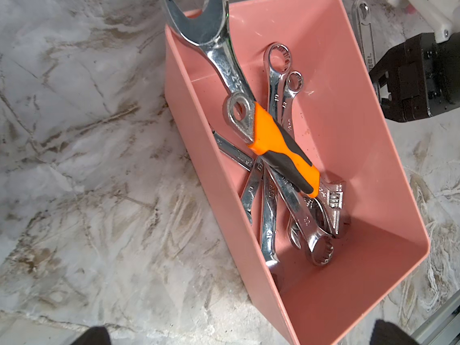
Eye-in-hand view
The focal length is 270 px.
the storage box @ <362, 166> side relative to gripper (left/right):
Right
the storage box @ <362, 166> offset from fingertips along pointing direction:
7.1 in
